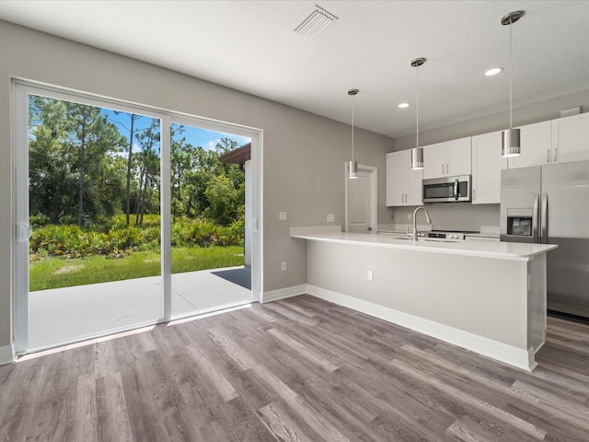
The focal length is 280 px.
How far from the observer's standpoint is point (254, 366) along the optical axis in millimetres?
2164

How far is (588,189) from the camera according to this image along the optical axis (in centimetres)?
291

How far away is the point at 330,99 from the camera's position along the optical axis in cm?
370

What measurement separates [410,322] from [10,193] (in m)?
3.72

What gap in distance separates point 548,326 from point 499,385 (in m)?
1.59

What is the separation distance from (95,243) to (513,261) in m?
3.65

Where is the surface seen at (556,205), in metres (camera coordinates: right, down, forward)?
(2.89, -0.17, 3.11)

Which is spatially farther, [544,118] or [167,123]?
[544,118]

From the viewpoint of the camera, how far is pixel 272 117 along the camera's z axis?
375 cm

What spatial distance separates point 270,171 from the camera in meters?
3.71

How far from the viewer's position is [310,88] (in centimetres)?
338

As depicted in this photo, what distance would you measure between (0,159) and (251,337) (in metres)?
2.51

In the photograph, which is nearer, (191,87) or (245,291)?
(191,87)

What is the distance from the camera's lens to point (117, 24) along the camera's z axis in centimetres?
223

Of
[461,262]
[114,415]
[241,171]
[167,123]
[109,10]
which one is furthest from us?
[241,171]

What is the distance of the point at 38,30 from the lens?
231cm

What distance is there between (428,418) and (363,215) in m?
3.64

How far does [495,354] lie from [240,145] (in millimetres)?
3381

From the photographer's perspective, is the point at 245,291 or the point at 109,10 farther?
the point at 245,291

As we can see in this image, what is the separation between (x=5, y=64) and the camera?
7.22ft

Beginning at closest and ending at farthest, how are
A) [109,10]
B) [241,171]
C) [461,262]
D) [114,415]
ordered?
[114,415] < [109,10] < [461,262] < [241,171]

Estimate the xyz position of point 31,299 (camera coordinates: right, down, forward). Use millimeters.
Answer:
(-2255, 675, 2414)

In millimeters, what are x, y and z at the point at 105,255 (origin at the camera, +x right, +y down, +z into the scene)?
(-1846, 337, 2746)
